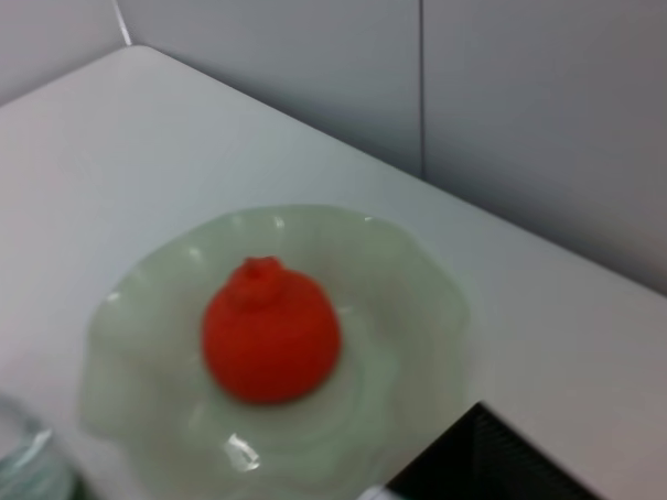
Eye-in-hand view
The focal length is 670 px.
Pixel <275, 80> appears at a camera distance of 64.0 centimetres.
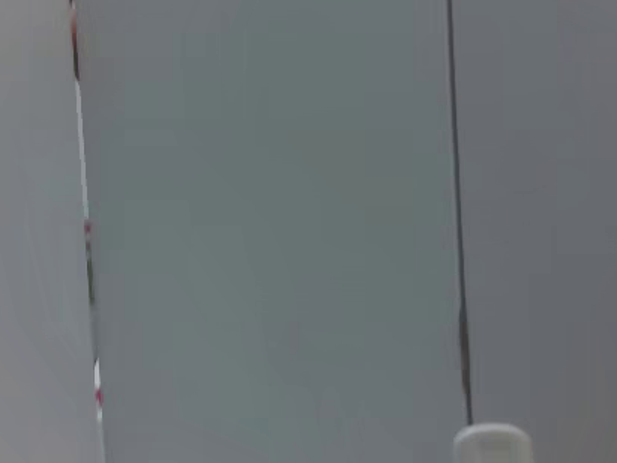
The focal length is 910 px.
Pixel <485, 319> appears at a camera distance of 47.3 centimetres.
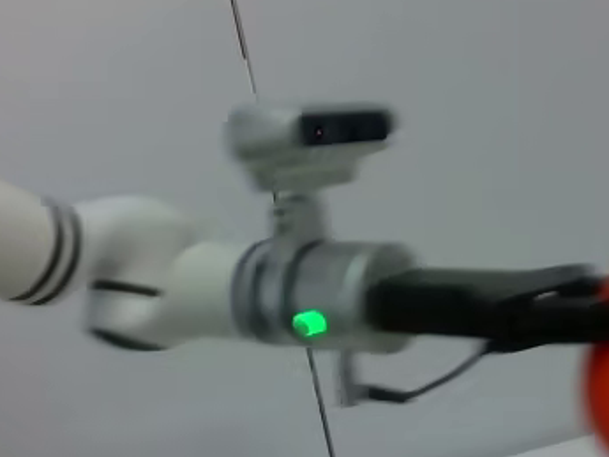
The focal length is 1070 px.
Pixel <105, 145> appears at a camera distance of 82.3 centimetres.
